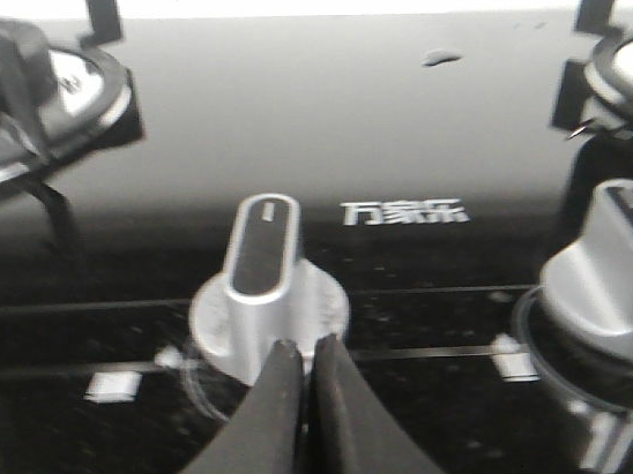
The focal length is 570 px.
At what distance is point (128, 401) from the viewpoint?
6.36 inches

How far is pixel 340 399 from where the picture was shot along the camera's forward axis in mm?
89

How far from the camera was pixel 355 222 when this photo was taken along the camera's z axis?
0.230m

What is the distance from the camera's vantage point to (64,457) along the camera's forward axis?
0.149 m

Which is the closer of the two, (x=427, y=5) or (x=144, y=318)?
(x=144, y=318)

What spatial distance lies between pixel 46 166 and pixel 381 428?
0.240m

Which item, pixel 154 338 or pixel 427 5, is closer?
pixel 154 338

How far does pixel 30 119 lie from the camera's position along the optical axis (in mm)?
253

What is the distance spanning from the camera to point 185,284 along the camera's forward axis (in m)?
0.201

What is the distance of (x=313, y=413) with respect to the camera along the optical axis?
0.101 metres

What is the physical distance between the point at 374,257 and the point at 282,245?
0.073 meters

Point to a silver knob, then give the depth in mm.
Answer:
(265, 278), 134 mm

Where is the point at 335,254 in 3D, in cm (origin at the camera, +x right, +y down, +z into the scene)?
(0.7, 0.6, 21.3)

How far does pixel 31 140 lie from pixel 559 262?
0.224m

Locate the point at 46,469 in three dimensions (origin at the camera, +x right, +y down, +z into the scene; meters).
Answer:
(-0.068, 0.059, 0.146)

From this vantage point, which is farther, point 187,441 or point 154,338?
point 154,338

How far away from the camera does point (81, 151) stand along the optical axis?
284 mm
